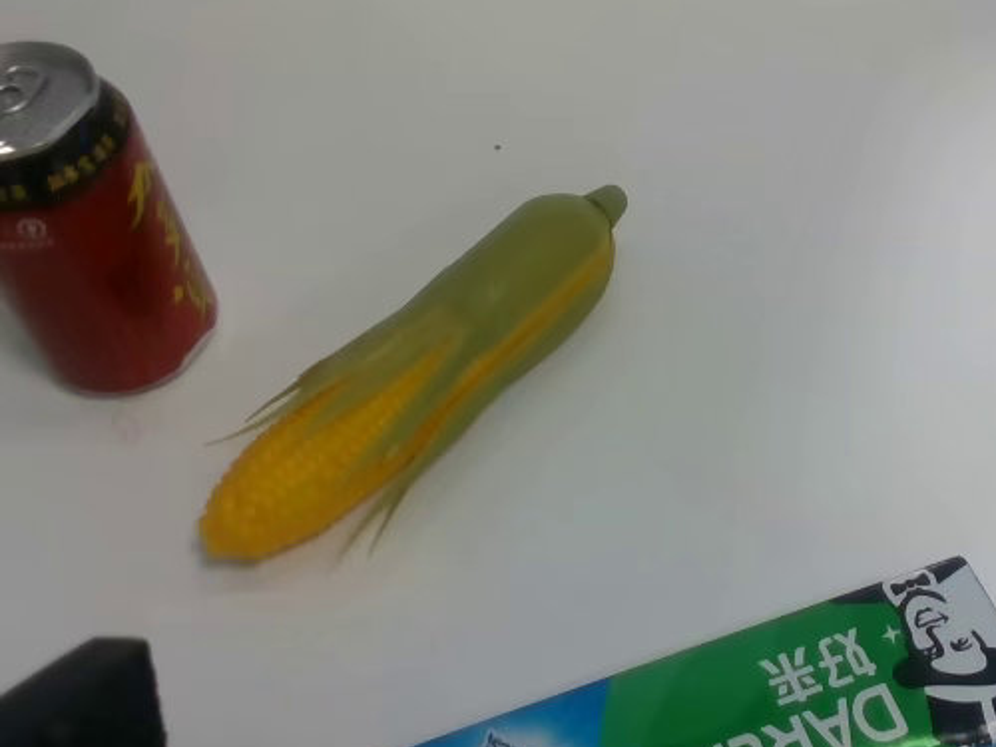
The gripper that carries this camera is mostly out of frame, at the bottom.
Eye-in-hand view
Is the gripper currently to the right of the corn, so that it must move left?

Yes

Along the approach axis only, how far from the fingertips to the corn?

295 millimeters

